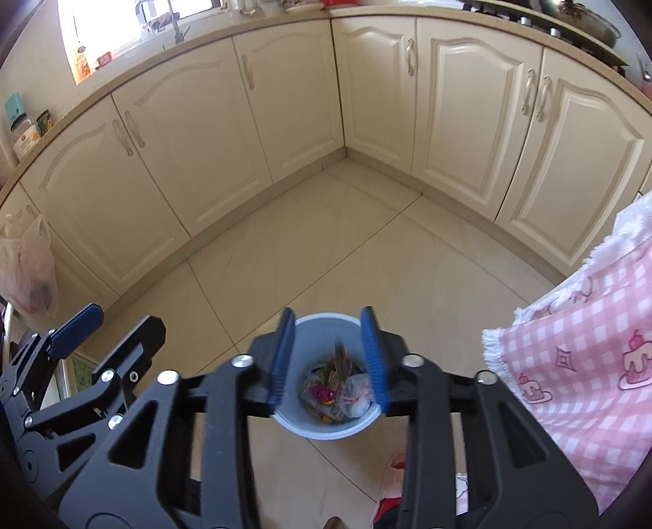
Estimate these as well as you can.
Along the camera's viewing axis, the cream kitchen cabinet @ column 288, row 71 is 77.9 cm out.
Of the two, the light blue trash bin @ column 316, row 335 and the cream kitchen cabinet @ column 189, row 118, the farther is the cream kitchen cabinet.
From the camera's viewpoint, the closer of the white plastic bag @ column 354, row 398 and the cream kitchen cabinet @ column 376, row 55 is the white plastic bag.
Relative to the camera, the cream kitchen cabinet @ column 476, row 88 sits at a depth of 53.5 cm.
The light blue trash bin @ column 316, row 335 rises 25.4 cm from the floor.
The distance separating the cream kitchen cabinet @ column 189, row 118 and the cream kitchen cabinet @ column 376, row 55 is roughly 70.3 cm.
